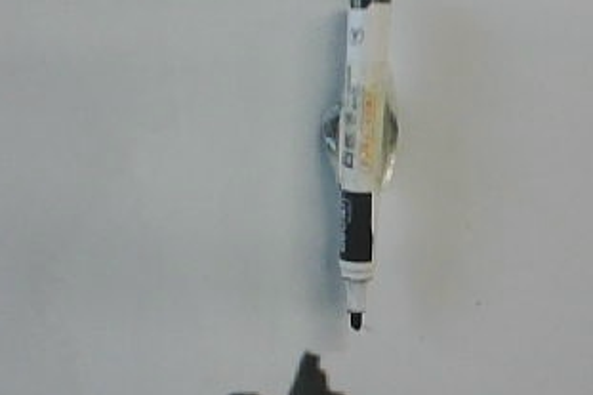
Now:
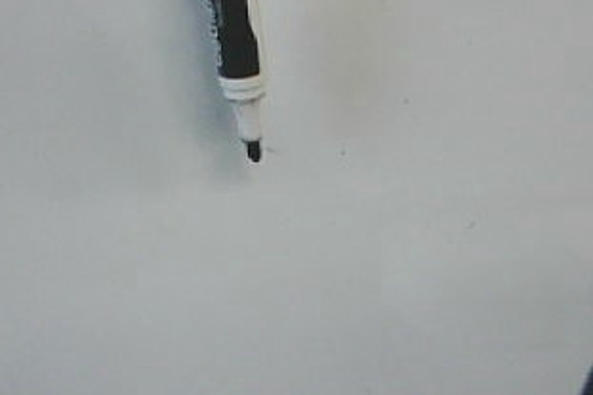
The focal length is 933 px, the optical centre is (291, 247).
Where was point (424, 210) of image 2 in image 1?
[480, 394]
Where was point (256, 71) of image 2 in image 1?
[369, 259]
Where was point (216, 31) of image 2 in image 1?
[344, 226]
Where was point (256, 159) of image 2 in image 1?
[356, 328]
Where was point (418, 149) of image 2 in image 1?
[481, 343]
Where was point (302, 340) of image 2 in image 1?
out of view
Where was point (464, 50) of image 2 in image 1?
[525, 270]
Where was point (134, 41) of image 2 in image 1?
[277, 227]
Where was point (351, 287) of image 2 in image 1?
out of view
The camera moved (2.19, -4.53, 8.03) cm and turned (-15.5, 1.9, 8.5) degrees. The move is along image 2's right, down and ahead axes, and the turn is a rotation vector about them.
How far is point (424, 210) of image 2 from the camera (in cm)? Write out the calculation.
In image 1: (480, 394)
Lens distortion: small
Without the rotation = (480, 394) rotated by (15.5, -1.9, -8.5) degrees = (448, 114)
Shift in y = 114 - 210 = -96 px
Pixels from centre = 114 - 247 = -133 px
Depth = (focal length * move down - pixels from centre * move ahead) / shift = (933 * (-4.53) - (-133) * 8.03) / (-96) = (-4226.49 - (-1067.99)) / (-96) = -3158.5 / (-96) = 32.9 cm
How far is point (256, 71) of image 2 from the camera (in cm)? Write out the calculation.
In image 1: (369, 259)
Lens distortion: small
Without the rotation = (369, 259) rotated by (15.5, -1.9, -8.5) degrees = (322, -8)
Shift in y = -8 - 71 = -79 px
Pixels from centre = -8 - 247 = -255 px
Depth = (focal length * move down - pixels from centre * move ahead) / shift = (933 * (-4.53) - (-255) * 8.03) / (-79) = (-4226.49 - (-2047.65)) / (-79) = -2178.84 / (-79) = 27.6 cm
